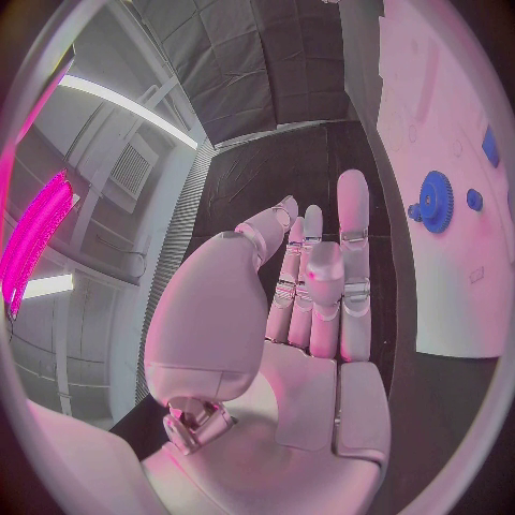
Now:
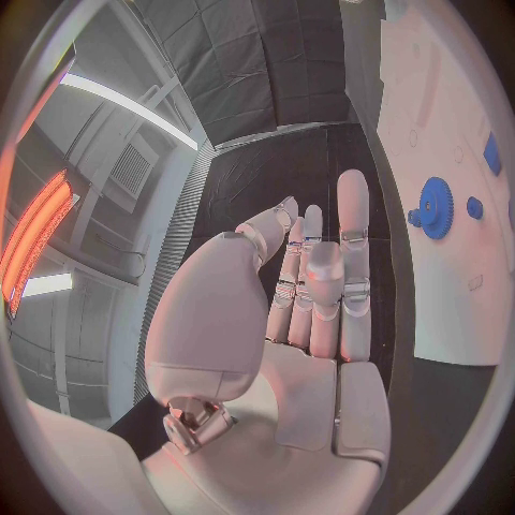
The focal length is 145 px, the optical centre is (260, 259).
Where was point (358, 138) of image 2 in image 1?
[358, 136]
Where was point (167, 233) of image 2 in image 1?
[168, 233]
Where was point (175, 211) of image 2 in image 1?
[175, 211]
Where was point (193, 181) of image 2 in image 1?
[193, 181]
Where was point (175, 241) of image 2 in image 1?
[175, 241]
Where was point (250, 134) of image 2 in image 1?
[249, 133]
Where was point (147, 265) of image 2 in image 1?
[148, 265]
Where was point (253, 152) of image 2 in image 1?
[253, 151]
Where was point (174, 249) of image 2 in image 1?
[174, 249]
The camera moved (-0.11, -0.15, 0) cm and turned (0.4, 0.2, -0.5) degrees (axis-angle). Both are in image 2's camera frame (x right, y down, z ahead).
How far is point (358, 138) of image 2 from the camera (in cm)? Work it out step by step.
Same point in image 1: (358, 136)
Lens distortion: too large to triangulate
Depth ≈ 80.9 cm
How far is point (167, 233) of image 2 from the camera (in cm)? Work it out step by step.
Same point in image 1: (168, 233)
Lens distortion: too large to triangulate
Depth ≈ 126.2 cm
